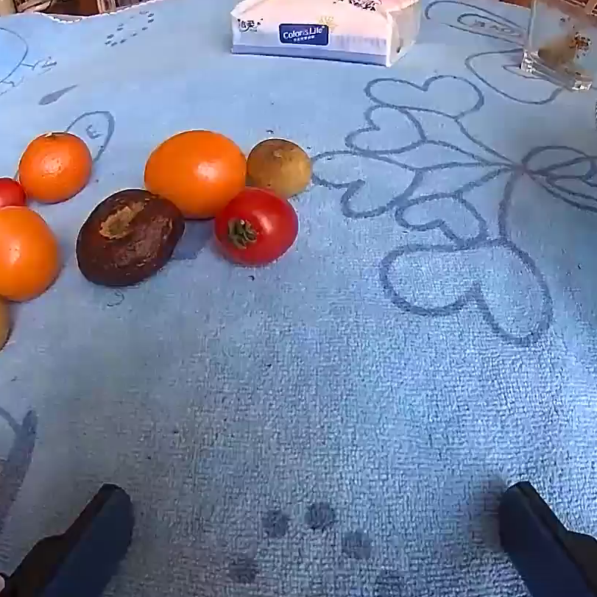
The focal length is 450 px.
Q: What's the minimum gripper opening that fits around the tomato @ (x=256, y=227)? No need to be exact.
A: 3 centimetres
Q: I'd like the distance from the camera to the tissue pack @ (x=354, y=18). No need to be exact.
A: 24 centimetres
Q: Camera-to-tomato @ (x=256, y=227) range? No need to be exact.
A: 14 centimetres
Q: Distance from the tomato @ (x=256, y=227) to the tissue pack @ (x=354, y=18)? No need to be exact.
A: 21 centimetres
